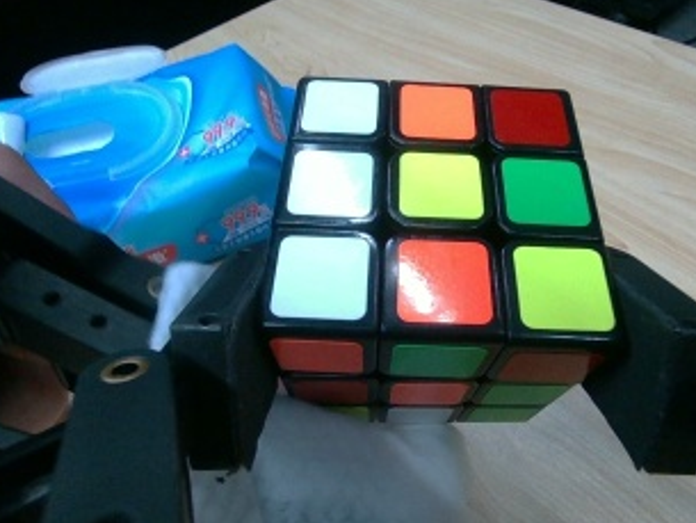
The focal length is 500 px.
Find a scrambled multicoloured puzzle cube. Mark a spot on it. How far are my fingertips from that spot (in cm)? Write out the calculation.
Where the fingertips would meet: at (414, 282), depth ≈ 11.2 cm
Scrambled multicoloured puzzle cube: at (441, 307), depth ≈ 6.7 cm
Ahead = object depth − fingertip depth = 6.7 − 11.2 = -4.5 cm
Right of the fingertips ≈ 0.0 cm
Down from the fingertips ≈ 0.1 cm
Total distance = √(ahead² + right² + down²) = √((-4.5)² + 0.0² + 0.1²) = 4.5 cm
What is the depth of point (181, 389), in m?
0.063
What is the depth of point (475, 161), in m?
0.079
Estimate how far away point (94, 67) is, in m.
0.326
